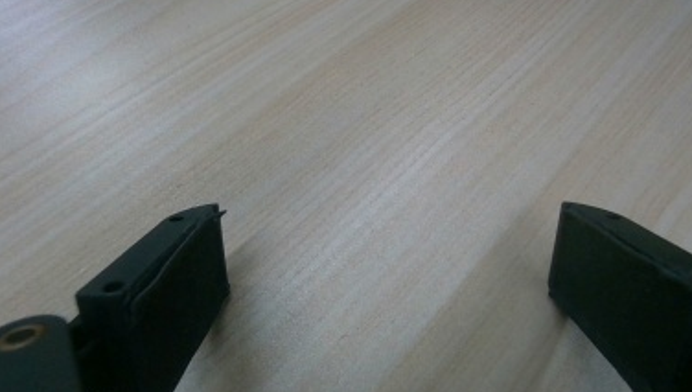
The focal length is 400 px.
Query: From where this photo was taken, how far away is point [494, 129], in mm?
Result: 126
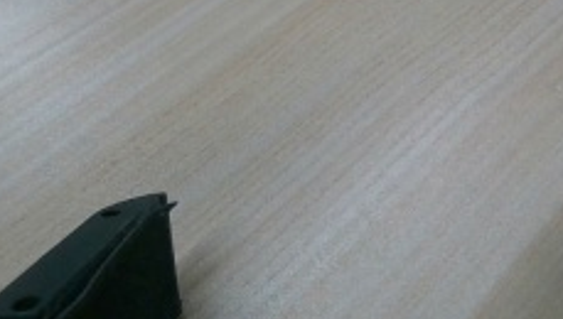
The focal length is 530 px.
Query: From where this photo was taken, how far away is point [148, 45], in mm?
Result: 140
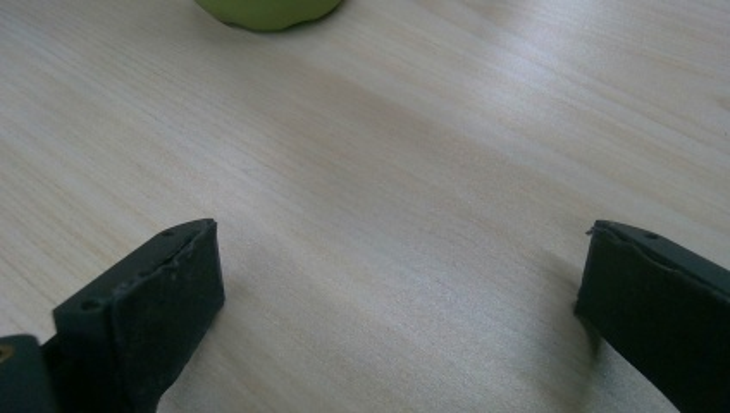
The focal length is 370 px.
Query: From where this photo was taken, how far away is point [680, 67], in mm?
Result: 138
